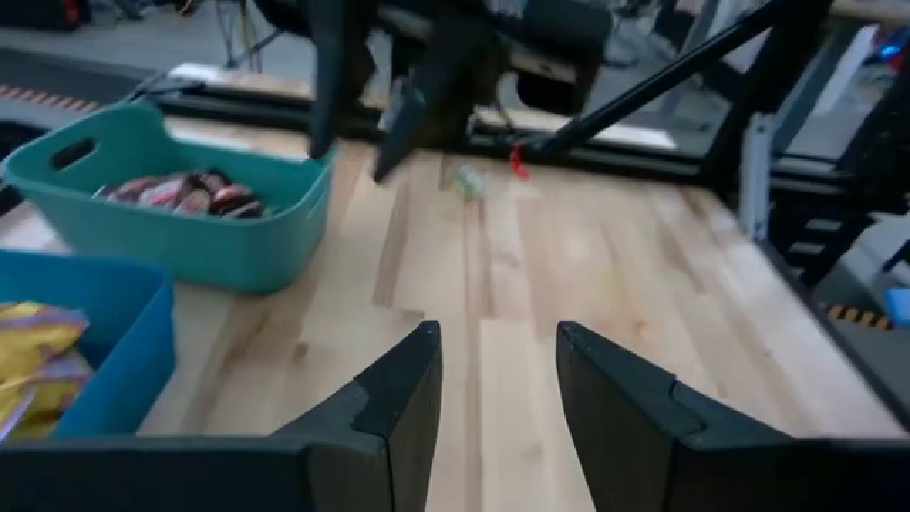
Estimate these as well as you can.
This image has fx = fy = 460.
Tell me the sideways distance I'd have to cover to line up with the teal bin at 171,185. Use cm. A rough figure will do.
left 24

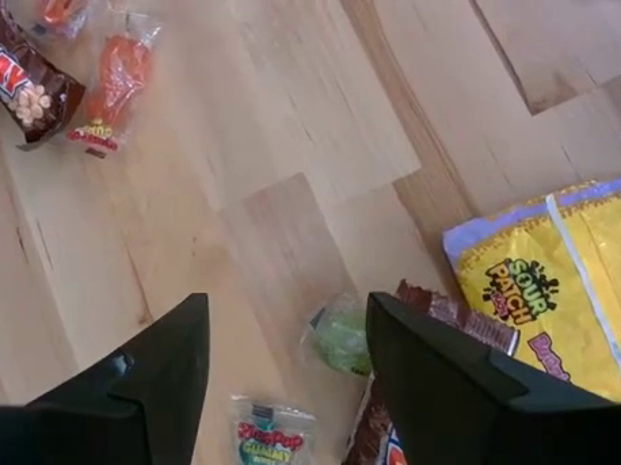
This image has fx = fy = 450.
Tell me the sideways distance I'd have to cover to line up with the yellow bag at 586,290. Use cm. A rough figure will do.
right 10

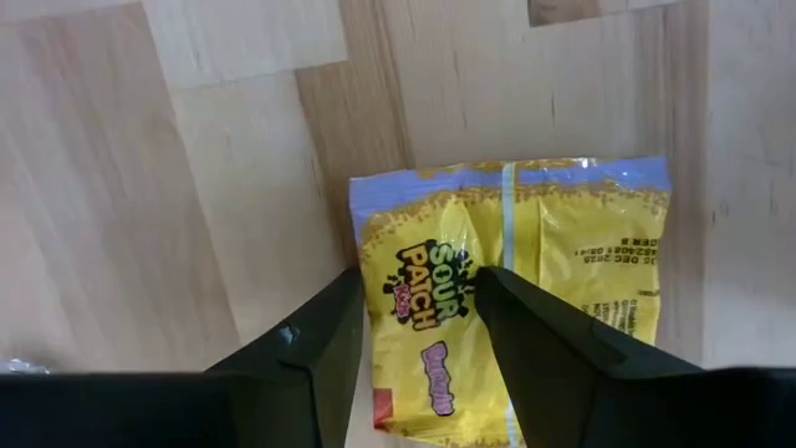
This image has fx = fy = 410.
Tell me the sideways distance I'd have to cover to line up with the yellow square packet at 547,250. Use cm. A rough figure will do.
right 3

